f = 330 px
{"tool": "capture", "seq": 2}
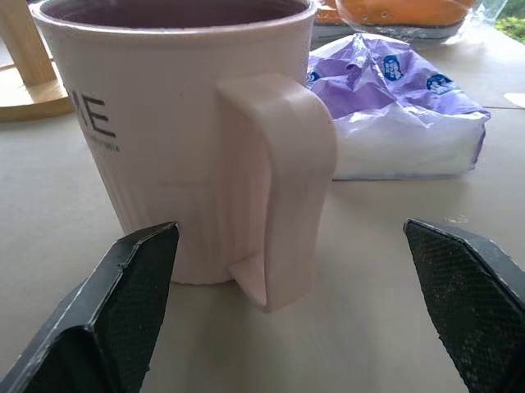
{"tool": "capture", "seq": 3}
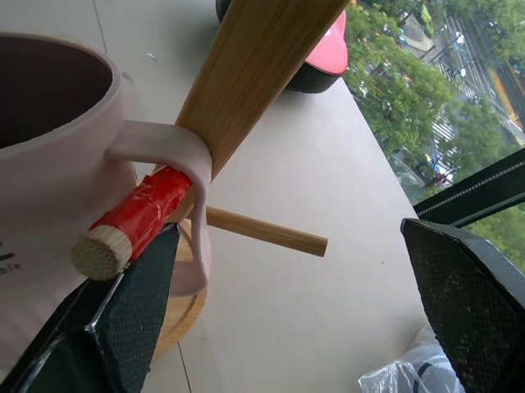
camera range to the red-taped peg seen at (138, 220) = 2.6 inches
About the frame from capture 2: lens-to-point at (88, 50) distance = 3.0 inches
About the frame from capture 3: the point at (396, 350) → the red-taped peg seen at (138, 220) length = 12.1 inches
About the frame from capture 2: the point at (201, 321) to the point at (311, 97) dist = 3.5 inches
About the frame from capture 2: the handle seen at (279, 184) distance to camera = 3.0 inches
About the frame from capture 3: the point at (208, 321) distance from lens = 8.4 inches
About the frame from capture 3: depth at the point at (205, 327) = 8.3 inches
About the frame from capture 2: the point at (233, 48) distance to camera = 2.9 inches
